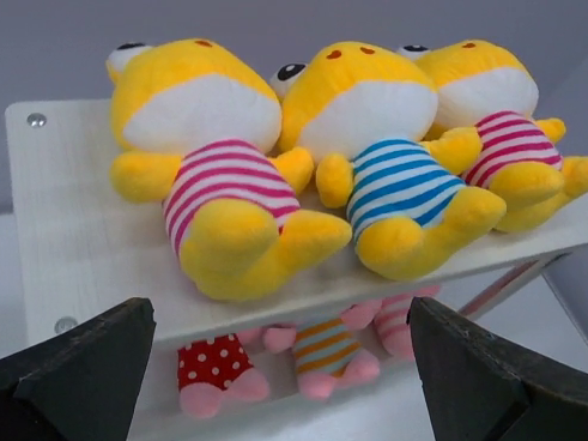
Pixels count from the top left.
Q: What is the real-world size of the yellow toys at its longest? Give it in mm. Roughly is fine. Just the number.
A: 182
Q: Can you tell how far the top board is from the camera? Give it in mm. Roughly is fine. Just the number.
A: 283
